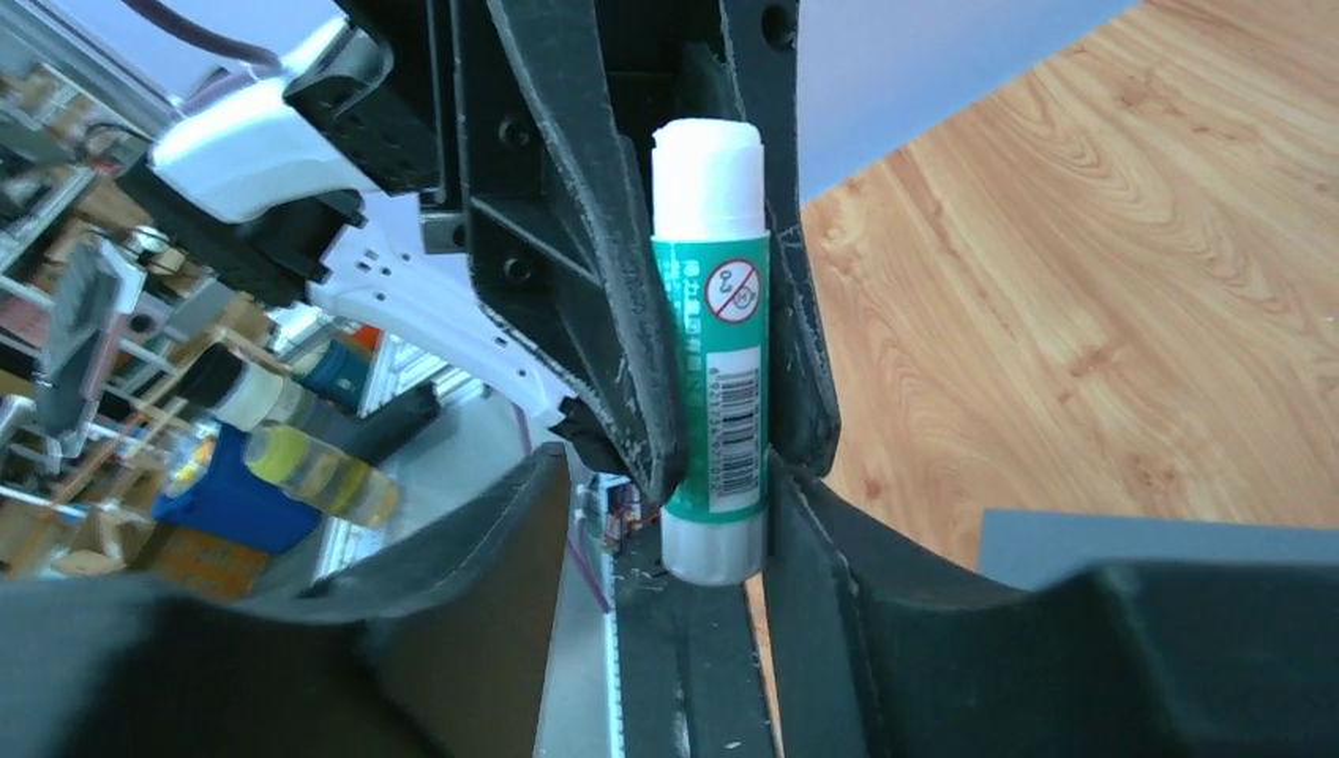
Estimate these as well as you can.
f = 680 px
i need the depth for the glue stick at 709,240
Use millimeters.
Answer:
I'd estimate 100 mm.
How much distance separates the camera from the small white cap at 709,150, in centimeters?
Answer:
Somewhere near 9.7 cm.
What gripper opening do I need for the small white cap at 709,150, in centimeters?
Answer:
Just about 1.7 cm.
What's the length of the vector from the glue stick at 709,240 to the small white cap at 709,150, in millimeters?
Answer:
Around 13 mm.
